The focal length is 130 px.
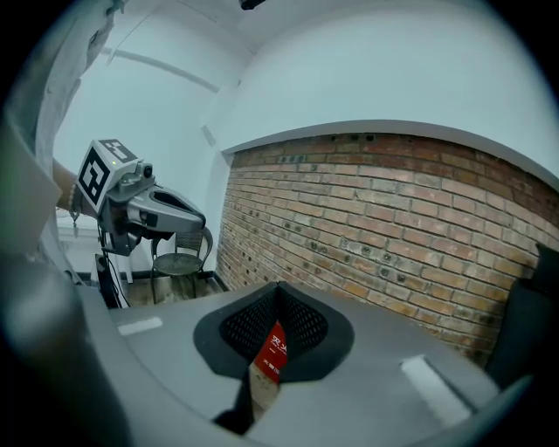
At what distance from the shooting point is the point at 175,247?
108.5cm

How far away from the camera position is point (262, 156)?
987mm

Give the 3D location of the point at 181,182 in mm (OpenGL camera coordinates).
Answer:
(-936, 349, -1050)

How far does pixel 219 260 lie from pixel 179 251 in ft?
1.445

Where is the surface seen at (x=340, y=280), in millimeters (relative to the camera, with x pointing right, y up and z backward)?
(288, -298, -568)

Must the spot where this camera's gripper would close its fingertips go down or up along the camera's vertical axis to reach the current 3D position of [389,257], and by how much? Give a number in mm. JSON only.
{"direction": "down", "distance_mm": 110}

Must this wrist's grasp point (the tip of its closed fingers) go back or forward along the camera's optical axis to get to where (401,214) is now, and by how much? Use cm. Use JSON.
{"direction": "forward", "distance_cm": 31.8}

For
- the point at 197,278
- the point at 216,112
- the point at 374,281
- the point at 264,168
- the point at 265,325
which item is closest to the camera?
the point at 265,325

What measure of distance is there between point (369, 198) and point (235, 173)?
46.16 inches

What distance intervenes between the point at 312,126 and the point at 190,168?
1.142m

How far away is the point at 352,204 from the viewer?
561mm

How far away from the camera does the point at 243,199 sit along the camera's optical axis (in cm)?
110.9

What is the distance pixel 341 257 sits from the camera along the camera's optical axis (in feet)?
1.900

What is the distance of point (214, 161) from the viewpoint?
1200 millimetres

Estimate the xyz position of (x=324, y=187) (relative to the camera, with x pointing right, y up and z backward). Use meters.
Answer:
(0.229, 0.165, -0.654)

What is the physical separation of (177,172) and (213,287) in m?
1.240

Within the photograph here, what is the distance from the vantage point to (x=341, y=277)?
56.8 centimetres

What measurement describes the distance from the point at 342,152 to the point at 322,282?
676 millimetres

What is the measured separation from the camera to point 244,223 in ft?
3.518

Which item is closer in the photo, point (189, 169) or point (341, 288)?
point (341, 288)

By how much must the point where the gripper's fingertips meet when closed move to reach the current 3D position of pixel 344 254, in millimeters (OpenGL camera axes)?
(307, -114, -462)

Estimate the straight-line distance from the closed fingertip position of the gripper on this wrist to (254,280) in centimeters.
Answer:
97.6

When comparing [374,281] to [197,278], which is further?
[197,278]

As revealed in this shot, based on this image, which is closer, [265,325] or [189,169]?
[265,325]

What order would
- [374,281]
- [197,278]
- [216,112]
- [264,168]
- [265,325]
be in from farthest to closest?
[197,278], [216,112], [264,168], [374,281], [265,325]

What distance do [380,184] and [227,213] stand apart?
1.259 meters

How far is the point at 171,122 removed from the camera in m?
0.861
